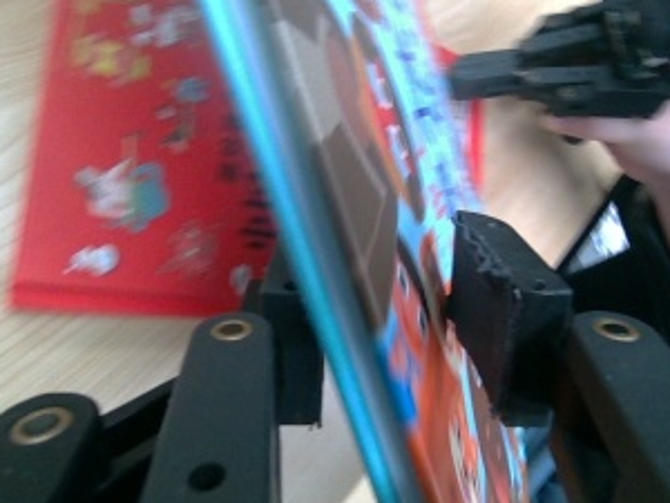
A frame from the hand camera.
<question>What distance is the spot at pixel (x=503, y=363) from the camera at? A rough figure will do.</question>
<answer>about 0.08 meters</answer>
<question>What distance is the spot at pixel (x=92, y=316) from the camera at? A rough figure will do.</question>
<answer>about 0.19 meters</answer>
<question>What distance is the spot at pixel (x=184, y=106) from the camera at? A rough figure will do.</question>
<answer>about 0.21 meters</answer>
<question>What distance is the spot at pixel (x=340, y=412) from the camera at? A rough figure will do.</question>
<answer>about 0.25 meters</answer>
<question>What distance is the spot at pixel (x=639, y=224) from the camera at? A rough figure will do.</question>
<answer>about 0.38 meters</answer>
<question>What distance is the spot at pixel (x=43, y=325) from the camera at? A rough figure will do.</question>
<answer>about 0.18 meters</answer>
